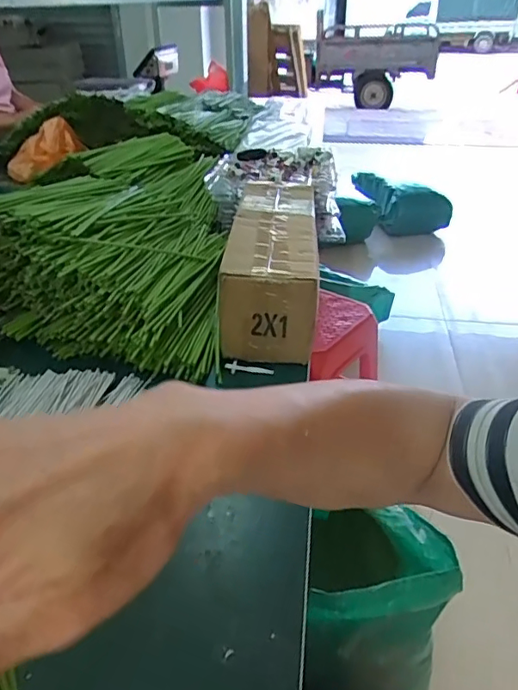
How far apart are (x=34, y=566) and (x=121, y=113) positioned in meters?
1.302

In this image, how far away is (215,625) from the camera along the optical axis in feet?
1.399

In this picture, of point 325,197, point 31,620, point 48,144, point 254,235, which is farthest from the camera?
point 48,144

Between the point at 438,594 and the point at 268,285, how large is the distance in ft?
1.356

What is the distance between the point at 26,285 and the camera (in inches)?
28.96

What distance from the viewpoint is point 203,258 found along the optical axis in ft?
2.697

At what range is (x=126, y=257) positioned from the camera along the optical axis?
748mm

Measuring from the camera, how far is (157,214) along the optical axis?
84.2cm

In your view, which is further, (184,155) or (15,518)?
(184,155)

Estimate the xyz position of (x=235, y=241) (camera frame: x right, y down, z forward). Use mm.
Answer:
(-32, -142, 735)

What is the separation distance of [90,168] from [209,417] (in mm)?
929

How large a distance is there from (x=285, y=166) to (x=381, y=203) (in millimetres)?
1414

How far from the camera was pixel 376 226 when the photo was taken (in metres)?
2.455

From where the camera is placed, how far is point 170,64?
1773 millimetres

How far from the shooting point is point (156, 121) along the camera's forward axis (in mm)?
1307

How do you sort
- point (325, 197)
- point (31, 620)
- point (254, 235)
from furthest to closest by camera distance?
point (325, 197) → point (254, 235) → point (31, 620)

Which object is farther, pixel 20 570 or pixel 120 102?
pixel 120 102

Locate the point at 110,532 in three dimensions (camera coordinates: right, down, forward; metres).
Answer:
(-0.049, 0.061, 0.176)

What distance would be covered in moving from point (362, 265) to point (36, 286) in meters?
2.163

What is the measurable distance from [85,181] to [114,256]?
0.245m

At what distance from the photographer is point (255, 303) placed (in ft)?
2.204

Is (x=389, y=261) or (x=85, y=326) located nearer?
(x=85, y=326)

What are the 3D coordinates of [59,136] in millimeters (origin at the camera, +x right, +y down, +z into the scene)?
(-467, -489, 1258)
